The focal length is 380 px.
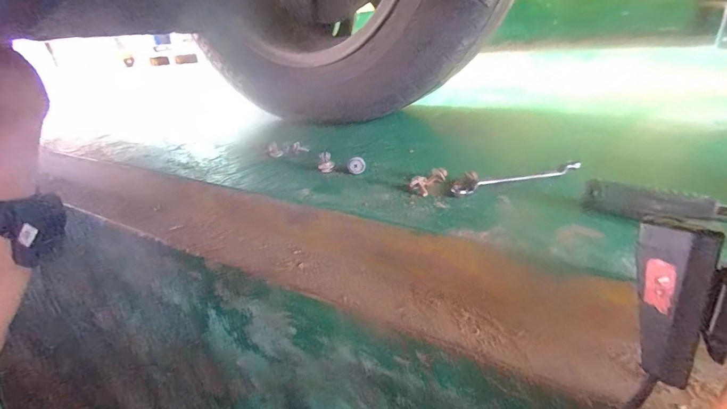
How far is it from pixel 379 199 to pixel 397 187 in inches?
1.15

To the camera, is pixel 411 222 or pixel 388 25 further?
pixel 388 25

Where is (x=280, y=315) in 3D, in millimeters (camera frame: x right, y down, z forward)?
(-85, 113, 388)

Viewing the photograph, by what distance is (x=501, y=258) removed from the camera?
29.8 centimetres

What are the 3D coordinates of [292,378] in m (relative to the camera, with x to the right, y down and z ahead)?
(-0.080, 0.196, 0.427)

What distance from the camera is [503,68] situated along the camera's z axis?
146.0 centimetres

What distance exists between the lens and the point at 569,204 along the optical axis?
33.1cm

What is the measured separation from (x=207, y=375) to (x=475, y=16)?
2.075 feet

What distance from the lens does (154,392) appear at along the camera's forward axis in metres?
0.601

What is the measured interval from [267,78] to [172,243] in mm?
343

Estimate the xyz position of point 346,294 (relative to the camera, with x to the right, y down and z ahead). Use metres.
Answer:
(-0.015, 0.081, 0.342)

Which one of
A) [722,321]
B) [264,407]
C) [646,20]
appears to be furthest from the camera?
[646,20]

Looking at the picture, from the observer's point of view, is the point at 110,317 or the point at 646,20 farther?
the point at 646,20

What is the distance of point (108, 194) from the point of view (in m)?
0.609

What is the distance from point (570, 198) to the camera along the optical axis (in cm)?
34.0

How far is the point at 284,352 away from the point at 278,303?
6.9 cm

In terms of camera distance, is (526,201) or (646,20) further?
(646,20)

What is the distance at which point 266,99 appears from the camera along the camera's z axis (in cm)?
68.1

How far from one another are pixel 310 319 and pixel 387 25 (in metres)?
0.404

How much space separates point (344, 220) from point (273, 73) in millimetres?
400

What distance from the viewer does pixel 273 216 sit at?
42.1 centimetres

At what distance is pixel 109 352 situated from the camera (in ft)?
1.921

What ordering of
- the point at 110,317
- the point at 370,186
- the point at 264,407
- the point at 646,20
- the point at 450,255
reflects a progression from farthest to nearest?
1. the point at 646,20
2. the point at 110,317
3. the point at 264,407
4. the point at 370,186
5. the point at 450,255
